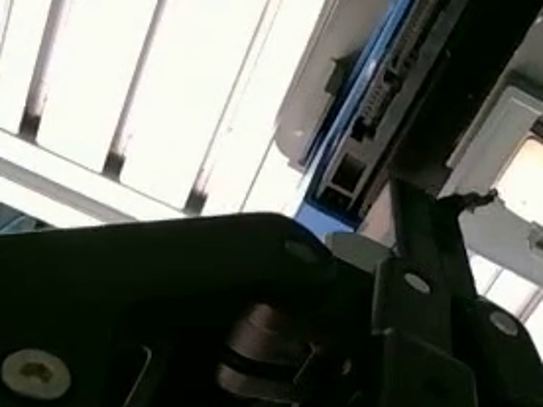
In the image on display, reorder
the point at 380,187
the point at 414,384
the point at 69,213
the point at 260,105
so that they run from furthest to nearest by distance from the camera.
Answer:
the point at 69,213 → the point at 260,105 → the point at 380,187 → the point at 414,384

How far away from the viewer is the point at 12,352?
0.078 metres

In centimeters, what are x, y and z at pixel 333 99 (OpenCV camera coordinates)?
(2.4, -3.9, 29.7)

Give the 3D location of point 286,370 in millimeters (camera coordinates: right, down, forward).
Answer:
(2, 24, 110)

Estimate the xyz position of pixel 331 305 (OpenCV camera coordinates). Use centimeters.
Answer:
(0.9, 1.5, 11.2)

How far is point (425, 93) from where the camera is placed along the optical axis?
0.163 m

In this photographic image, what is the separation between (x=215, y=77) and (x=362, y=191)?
17.2 centimetres

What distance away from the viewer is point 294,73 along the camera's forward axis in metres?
0.328

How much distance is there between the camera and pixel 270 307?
0.346 feet

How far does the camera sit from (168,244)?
103mm

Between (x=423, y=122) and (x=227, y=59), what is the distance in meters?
0.177

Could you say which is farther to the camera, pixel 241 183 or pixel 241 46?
pixel 241 183

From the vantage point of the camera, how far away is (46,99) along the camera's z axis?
35.6cm

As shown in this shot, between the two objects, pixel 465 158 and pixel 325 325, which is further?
pixel 465 158

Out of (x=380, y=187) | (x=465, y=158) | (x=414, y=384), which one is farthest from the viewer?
(x=465, y=158)

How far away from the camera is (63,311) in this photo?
86mm

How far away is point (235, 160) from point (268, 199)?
2.3 centimetres

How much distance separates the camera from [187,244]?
10.4 cm

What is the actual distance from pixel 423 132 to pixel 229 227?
0.230 feet

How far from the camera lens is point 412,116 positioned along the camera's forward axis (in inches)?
6.52

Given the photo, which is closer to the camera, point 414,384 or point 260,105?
point 414,384

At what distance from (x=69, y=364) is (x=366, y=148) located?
0.104 m
